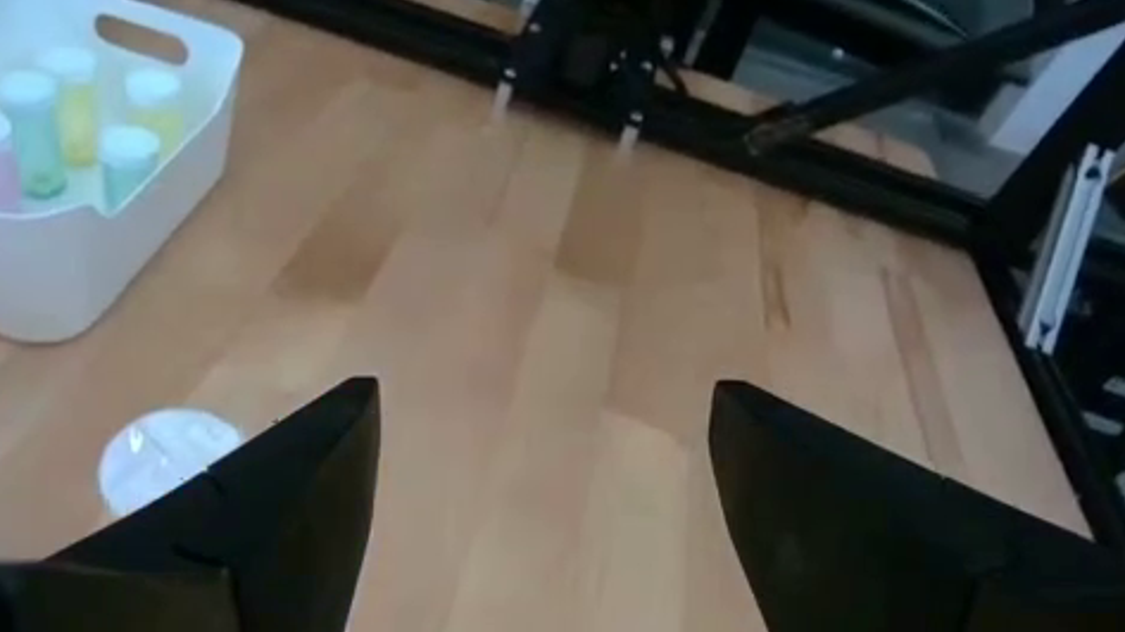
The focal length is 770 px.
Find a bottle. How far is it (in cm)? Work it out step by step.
Position in the image: (27, 89)
Edges: (25, 73), (36, 198)
Apparent span = √((36 − 25)² + (198 − 73)²) = 125 px
True span ≈ 6.7 cm
Depth = focal length × true span / apparent span = 770 × 6.7 / 125 = 41.3 cm
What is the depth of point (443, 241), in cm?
47.7
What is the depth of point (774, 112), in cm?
60.9
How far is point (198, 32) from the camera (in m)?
0.44
